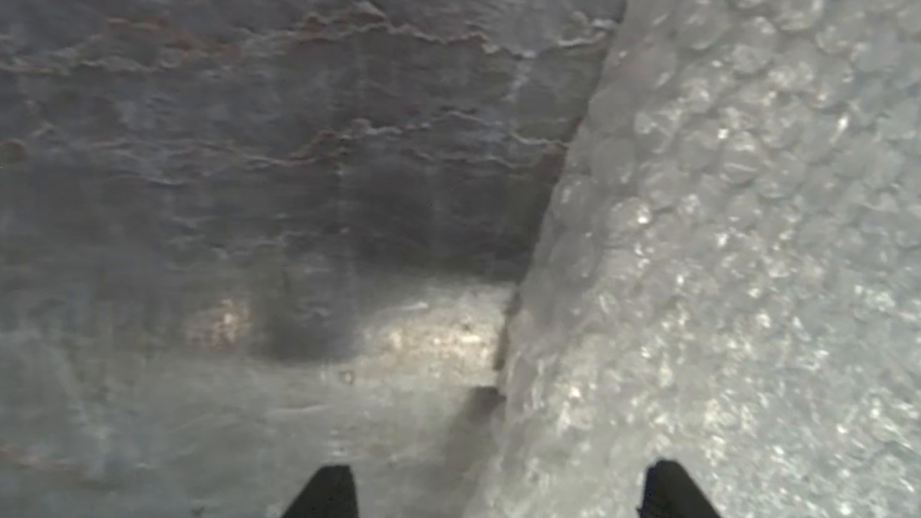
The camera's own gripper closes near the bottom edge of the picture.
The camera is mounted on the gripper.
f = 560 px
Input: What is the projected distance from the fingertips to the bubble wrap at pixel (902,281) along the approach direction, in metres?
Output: About 0.050 m along the axis.
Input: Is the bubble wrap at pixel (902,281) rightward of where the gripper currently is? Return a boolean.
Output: True
